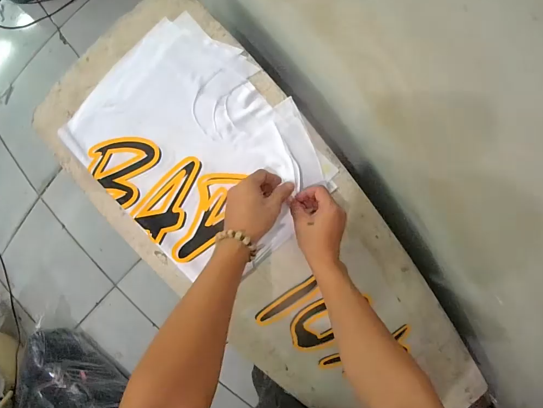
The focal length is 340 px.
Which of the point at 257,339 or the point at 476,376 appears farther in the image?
the point at 476,376

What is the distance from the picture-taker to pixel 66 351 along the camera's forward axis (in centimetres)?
83.2

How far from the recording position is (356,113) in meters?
0.505

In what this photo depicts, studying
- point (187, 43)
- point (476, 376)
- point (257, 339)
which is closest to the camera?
point (187, 43)

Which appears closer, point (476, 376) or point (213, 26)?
point (213, 26)

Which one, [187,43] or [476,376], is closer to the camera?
[187,43]

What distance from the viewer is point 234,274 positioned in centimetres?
39.2

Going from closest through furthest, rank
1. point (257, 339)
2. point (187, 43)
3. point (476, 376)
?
point (187, 43) < point (257, 339) < point (476, 376)

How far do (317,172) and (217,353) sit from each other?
13.64 inches

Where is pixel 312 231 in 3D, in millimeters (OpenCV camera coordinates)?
(59, 40, 478)

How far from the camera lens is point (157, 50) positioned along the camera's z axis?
0.507 m

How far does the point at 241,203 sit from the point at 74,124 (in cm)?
34.3

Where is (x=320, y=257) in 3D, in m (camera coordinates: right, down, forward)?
(0.068, 0.074, 0.464)

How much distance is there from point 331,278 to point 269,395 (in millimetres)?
364

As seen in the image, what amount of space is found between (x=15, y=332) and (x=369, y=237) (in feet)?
4.097

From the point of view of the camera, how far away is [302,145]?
0.561m

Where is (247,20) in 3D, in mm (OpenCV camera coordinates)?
(-53, -382, 622)

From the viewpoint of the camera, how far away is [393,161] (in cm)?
50.3

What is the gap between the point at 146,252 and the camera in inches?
22.32

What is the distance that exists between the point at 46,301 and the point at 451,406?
1.295 meters

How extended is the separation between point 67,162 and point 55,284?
62.5 centimetres

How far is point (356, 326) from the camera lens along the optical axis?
0.398 metres

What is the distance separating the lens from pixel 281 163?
0.546m
